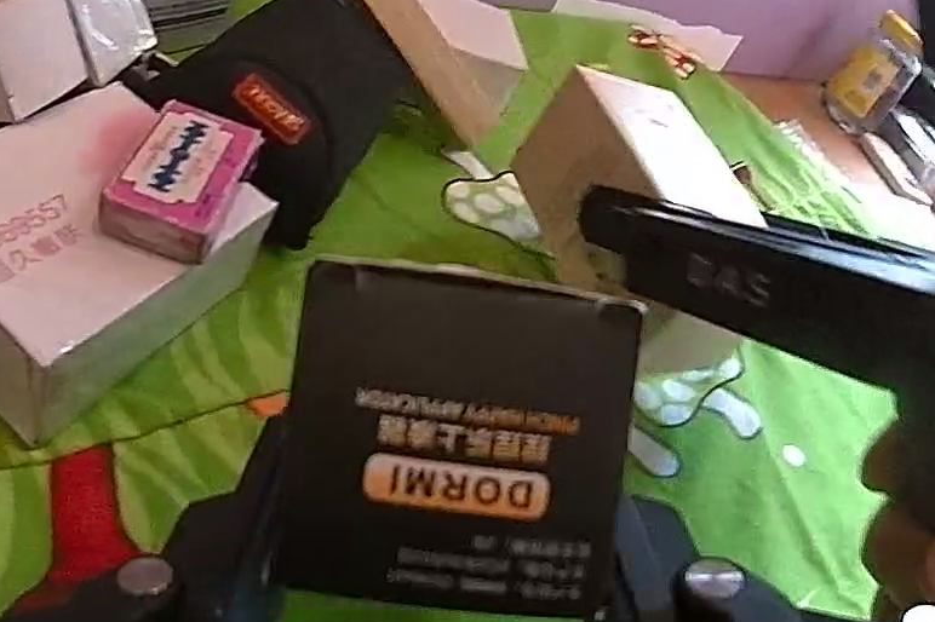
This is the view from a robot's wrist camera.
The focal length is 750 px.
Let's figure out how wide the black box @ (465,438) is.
4.1 cm
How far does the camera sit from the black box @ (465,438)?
8.6 cm
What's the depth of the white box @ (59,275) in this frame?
15.6 cm
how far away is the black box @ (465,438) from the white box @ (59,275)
11.4 cm
